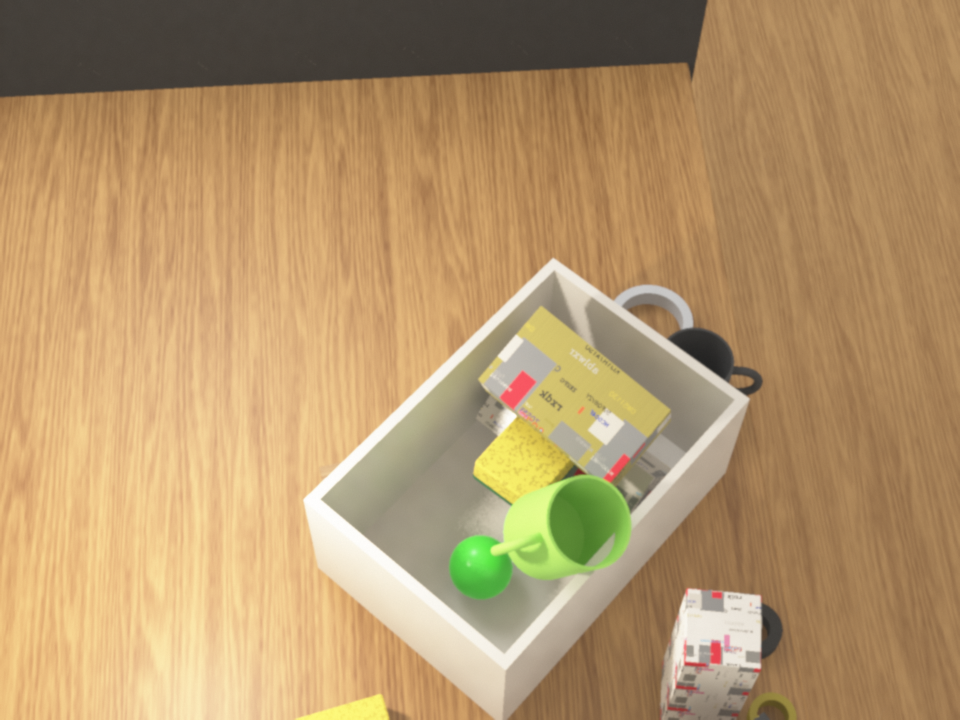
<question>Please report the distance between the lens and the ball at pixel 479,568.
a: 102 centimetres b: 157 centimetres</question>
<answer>b</answer>
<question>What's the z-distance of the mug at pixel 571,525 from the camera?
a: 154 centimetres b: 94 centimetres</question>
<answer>a</answer>
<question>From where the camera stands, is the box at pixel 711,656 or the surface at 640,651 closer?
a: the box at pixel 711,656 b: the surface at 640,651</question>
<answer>a</answer>
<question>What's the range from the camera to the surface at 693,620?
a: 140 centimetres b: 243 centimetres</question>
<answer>a</answer>
